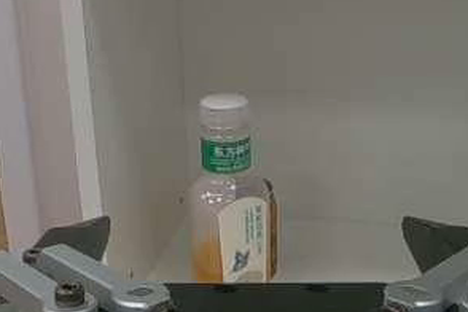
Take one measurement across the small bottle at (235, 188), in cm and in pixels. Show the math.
Real size ≈ 6.8 cm
Edge pixels: (190, 188), (271, 188)
Size in pixels = 271 - 190 = 81 px
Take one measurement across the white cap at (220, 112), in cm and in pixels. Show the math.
Real size ≈ 3.9 cm
Edge pixels: (199, 112), (249, 112)
Size in pixels = 249 - 199 = 50 px
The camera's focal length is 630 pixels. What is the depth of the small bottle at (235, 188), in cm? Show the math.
Depth = focal length × real size / size in pixels = 630 × 6.8 / 81 = 52.9 cm
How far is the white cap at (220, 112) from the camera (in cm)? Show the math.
Depth = focal length × real size / size in pixels = 630 × 3.9 / 50 = 49.1 cm
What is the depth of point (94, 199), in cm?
50.5
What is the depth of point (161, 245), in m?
0.66
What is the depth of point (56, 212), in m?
0.81
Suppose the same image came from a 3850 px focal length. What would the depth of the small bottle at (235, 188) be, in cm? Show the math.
Depth = focal length × real size / size in pixels = 3850 × 6.8 / 81 = 323.2 cm
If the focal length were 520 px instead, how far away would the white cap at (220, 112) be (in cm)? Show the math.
Depth = focal length × real size / size in pixels = 520 × 3.9 / 50 = 40.6 cm
